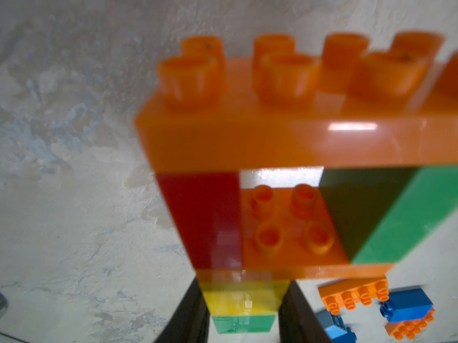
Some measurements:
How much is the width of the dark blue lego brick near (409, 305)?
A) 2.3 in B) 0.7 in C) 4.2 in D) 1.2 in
D
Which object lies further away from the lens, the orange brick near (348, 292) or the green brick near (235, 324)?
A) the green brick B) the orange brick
B
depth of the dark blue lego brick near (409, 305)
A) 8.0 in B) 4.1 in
A
